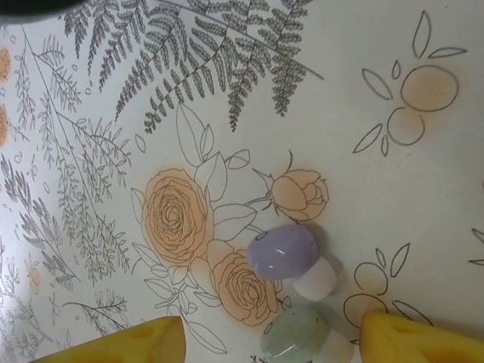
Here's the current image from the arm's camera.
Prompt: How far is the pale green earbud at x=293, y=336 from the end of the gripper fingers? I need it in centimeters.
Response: 0.7 cm

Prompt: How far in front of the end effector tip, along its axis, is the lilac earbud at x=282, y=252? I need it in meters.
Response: 0.008 m

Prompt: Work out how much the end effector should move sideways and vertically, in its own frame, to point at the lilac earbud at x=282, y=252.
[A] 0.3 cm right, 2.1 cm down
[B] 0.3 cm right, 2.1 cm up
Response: [B] 0.3 cm right, 2.1 cm up

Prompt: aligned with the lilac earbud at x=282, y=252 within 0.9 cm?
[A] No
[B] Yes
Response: [A] No

